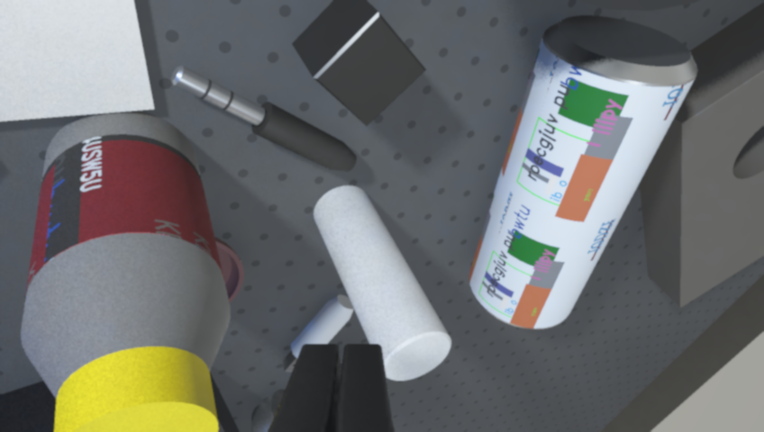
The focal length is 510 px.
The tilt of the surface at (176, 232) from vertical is 0 deg.
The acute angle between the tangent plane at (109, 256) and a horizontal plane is 90 deg.
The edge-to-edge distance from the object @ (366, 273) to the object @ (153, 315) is 4.9 centimeters.
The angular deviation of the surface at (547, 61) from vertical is 10 deg.
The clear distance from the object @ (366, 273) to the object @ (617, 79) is 5.2 centimeters.
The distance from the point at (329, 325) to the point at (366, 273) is 8.1 centimeters.
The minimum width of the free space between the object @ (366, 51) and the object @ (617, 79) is 4.8 centimeters.
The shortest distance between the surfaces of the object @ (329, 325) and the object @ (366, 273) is 4.1 centimeters.
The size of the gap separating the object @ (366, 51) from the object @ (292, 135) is 1.5 centimeters.
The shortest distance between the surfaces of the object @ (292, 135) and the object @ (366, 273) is 1.2 centimeters.
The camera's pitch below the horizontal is 43 deg.
